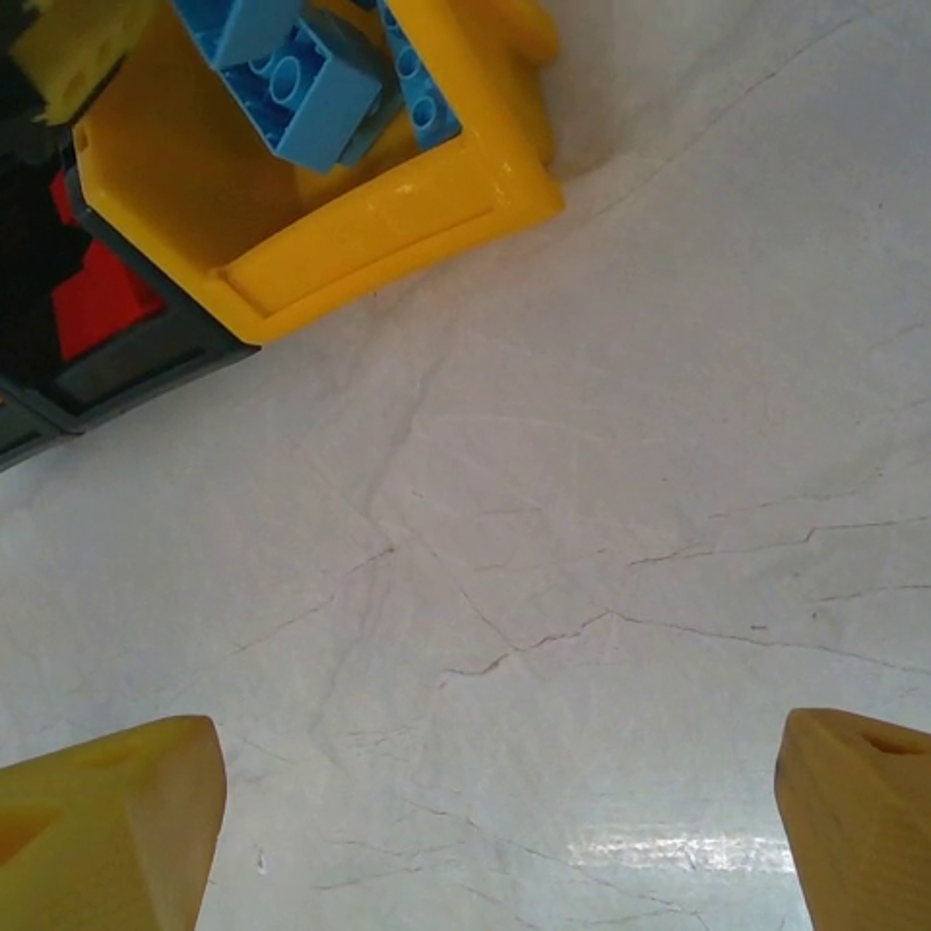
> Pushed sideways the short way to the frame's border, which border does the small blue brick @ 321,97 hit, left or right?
left
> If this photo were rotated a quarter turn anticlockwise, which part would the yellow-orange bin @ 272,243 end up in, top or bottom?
bottom
